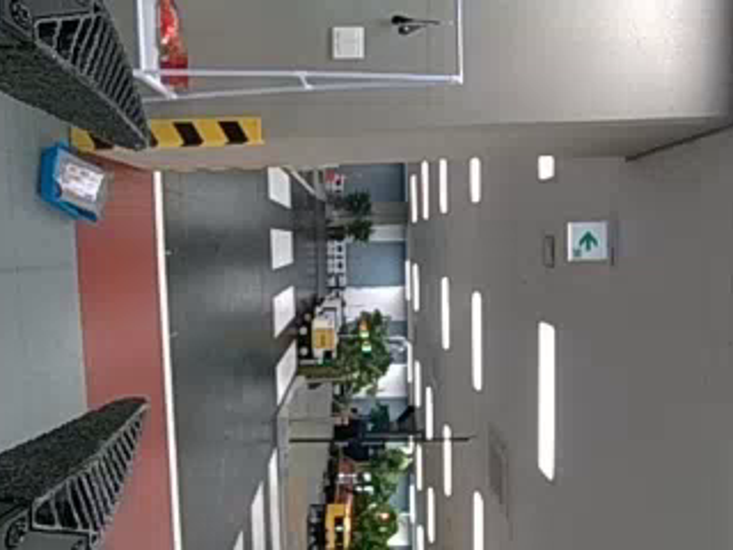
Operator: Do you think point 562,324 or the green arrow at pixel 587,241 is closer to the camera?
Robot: the green arrow at pixel 587,241
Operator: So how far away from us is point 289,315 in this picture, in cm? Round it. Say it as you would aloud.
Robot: eight hundred twelve centimetres
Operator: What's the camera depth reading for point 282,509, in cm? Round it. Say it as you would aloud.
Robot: six hundred fifty-eight centimetres
